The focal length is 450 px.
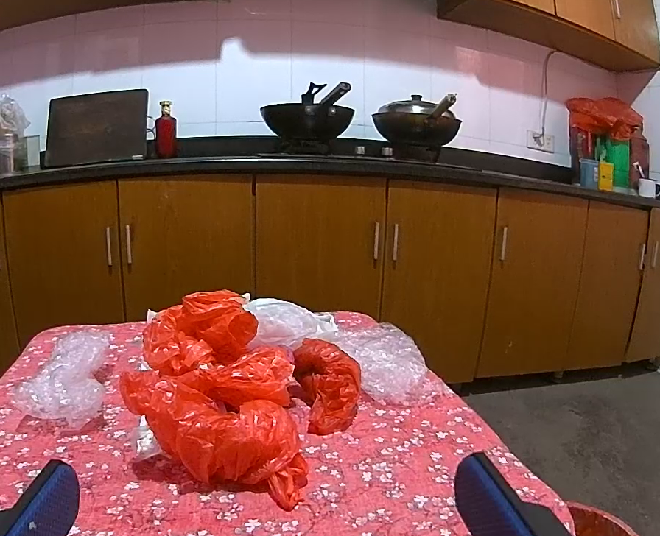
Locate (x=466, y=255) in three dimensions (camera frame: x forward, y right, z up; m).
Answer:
(1.379, 0.428, 0.046)

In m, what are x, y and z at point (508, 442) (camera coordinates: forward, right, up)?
(1.226, 0.555, -0.502)

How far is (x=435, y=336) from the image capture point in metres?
1.42

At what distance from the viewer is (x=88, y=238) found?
1.13 m

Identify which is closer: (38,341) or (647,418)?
(38,341)

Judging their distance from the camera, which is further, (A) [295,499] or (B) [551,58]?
(B) [551,58]

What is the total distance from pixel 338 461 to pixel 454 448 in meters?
0.11

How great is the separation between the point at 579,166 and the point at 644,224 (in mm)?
496

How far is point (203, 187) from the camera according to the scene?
1.18 meters

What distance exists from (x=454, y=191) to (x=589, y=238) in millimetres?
595

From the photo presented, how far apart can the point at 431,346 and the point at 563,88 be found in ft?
5.03

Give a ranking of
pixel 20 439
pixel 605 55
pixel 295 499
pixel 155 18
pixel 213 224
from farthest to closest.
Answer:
1. pixel 605 55
2. pixel 155 18
3. pixel 213 224
4. pixel 20 439
5. pixel 295 499

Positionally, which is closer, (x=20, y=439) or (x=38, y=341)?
(x=20, y=439)

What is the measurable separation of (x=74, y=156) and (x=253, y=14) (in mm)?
897

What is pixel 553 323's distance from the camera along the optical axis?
1.51 m

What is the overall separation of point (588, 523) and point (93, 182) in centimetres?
136.1

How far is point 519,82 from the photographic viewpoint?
1.88 metres

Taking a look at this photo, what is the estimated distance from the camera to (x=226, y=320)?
0.35m

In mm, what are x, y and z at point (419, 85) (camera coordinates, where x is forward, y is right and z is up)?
(1797, 392, 776)

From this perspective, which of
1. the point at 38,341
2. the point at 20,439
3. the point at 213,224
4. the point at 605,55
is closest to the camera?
the point at 20,439

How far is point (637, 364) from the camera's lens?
1.77m

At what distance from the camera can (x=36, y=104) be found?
1492 mm

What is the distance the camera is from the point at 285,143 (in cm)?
149.2
